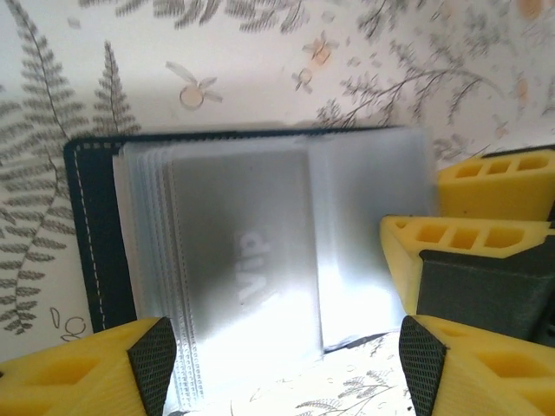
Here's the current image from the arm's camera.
Find the depth of the card holder located at (96,225). I need it in centimetres. Roughly is fine. Tell me briefly. -> 11 cm.
distance from camera to the surface at (383,321)? I need it in centimetres. Roughly is fine. Tell me briefly. -> 16 cm or so.
Of the grey card located at (247,261) and the surface at (504,365), which sits deeper in the scene? Tell me briefly. -> The grey card located at (247,261) is more distant.
